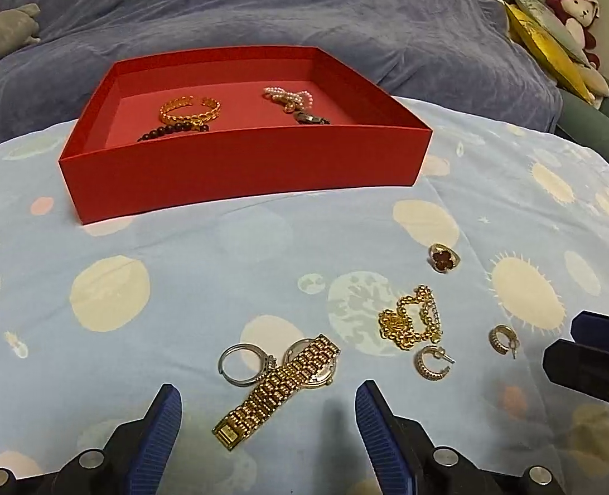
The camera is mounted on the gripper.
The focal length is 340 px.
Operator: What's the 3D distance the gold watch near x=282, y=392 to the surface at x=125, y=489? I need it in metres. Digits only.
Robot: 0.083
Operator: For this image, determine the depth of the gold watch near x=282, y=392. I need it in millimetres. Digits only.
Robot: 132
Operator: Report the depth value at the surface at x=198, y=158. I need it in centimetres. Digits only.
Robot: 18.9
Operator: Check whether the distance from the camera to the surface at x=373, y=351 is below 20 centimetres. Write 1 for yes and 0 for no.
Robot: 1
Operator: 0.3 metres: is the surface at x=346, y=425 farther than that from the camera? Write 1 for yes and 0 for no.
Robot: 0
